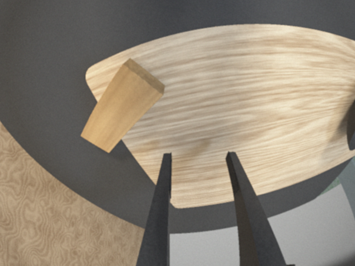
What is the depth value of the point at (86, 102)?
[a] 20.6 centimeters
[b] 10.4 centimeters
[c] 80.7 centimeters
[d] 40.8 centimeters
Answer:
b
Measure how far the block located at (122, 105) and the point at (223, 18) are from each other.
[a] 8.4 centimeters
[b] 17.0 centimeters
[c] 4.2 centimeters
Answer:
a
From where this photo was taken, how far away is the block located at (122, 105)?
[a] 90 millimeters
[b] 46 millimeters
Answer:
a
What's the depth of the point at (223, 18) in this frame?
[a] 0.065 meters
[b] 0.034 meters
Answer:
a
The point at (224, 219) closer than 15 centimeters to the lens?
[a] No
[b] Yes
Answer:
a
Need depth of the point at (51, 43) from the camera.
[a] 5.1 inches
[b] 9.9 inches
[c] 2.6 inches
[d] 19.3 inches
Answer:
c
